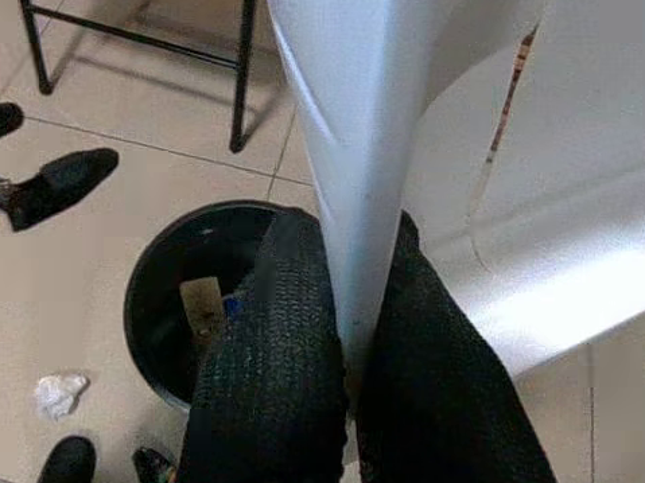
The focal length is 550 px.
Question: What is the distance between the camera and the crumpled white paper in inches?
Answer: 30.1

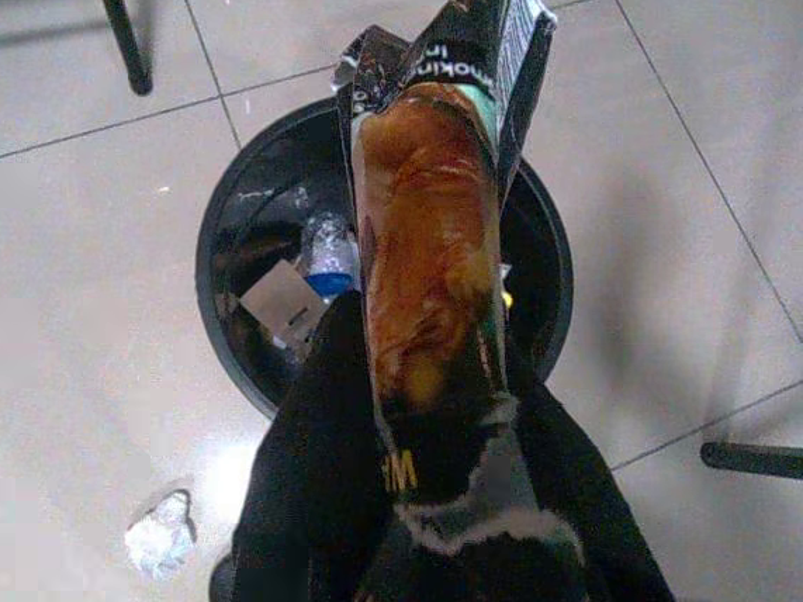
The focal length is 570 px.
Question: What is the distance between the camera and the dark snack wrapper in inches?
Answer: 2.4

